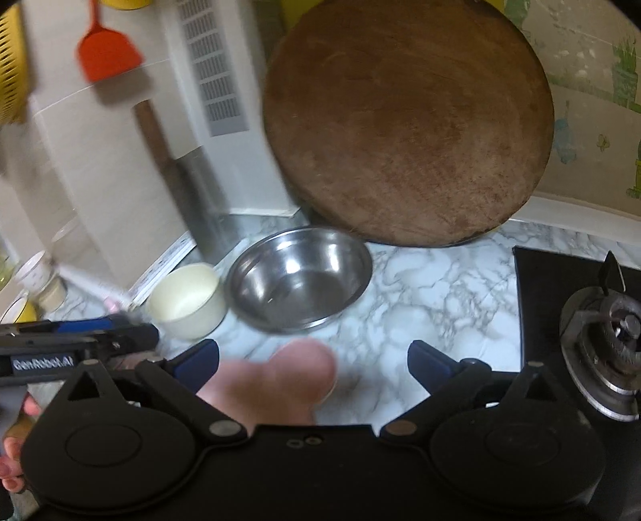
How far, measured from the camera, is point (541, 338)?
0.887 feet

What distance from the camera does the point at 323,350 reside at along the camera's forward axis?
0.264 m

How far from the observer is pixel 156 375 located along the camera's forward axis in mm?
77

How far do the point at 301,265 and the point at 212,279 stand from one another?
5.19 inches

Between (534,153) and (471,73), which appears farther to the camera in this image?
(534,153)

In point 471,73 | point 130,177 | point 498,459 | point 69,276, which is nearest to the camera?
point 498,459

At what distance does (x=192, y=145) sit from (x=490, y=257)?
50.9 cm

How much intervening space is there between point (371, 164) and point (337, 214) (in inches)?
3.95

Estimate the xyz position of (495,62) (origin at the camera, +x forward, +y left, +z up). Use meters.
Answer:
(0.217, -0.195, 0.227)

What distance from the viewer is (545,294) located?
31.2cm

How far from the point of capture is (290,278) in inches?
17.20

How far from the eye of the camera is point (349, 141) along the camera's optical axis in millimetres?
350

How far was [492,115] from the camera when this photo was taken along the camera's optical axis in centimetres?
26.3

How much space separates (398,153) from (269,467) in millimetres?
367

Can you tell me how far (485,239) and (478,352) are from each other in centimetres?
21.5

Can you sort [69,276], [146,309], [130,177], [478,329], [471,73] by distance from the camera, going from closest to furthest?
1. [471,73]
2. [478,329]
3. [130,177]
4. [146,309]
5. [69,276]

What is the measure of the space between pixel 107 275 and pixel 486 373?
1.572 ft

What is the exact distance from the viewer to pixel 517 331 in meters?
0.294

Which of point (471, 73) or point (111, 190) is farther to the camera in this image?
point (111, 190)

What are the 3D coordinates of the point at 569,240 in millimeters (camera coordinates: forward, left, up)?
(379, -447, 57)

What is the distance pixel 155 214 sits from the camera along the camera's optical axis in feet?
1.309

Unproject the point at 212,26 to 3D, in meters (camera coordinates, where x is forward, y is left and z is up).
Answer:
(0.293, 0.144, 0.346)
